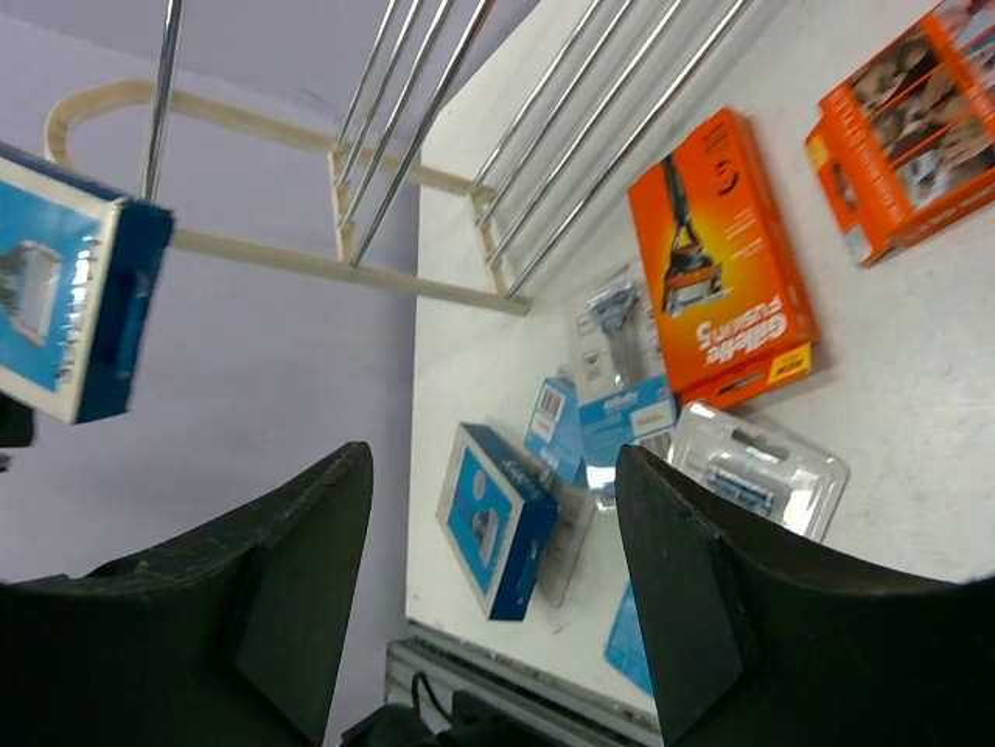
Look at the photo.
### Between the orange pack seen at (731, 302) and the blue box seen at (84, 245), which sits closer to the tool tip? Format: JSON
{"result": "blue box"}

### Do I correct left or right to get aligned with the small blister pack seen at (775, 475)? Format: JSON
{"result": "right"}

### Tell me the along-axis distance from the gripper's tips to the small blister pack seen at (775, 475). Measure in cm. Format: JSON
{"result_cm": 10.5}

